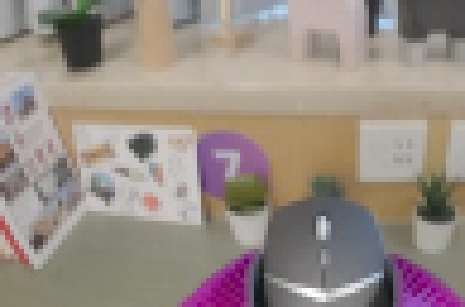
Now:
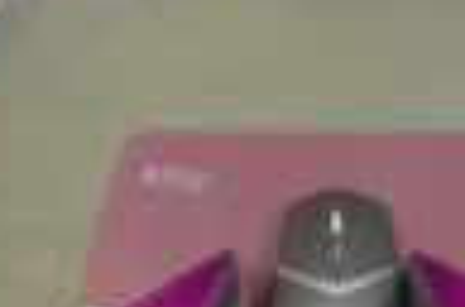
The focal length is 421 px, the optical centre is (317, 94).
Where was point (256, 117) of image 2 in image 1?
out of view
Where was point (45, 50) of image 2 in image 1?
[149, 304]
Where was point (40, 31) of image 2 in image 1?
[140, 283]
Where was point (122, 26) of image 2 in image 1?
hidden
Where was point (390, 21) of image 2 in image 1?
out of view
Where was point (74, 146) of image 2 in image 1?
out of view
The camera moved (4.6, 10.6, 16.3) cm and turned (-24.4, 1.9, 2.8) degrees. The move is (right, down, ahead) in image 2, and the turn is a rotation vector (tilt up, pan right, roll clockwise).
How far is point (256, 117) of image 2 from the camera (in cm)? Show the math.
Same point in image 1: out of view, so can't triangulate
Depth by eye ≈ 27.5 cm
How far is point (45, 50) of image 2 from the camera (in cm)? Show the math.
Same point in image 1: (149, 304)
Lens distortion: too large to triangulate
Depth by eye ≈ 33.9 cm
